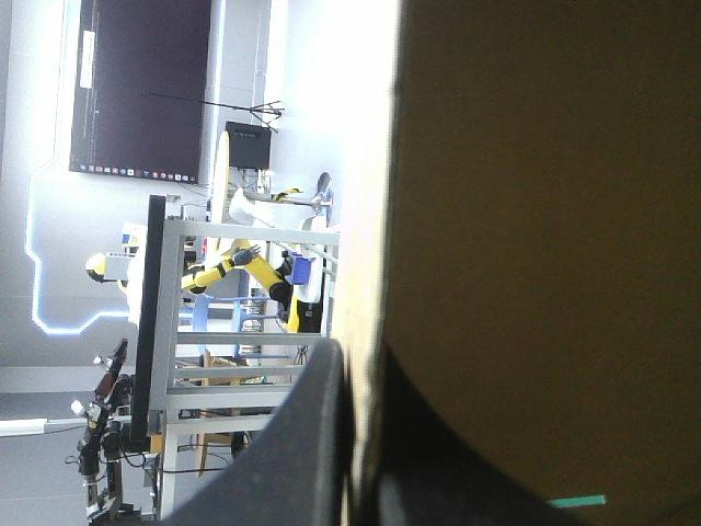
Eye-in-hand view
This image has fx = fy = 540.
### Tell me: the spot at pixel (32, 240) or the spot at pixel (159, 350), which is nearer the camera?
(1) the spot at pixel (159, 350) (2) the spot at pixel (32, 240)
(1) the spot at pixel (159, 350)

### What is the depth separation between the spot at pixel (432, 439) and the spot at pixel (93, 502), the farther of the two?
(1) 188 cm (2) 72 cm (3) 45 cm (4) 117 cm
(1) 188 cm

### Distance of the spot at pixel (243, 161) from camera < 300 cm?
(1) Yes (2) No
(2) No

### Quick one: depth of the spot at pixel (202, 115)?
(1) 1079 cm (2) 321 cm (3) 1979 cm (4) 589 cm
(4) 589 cm

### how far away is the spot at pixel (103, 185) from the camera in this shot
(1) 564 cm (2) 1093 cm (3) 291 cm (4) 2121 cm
(1) 564 cm

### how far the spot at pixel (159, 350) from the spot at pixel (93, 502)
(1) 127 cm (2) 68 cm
(2) 68 cm

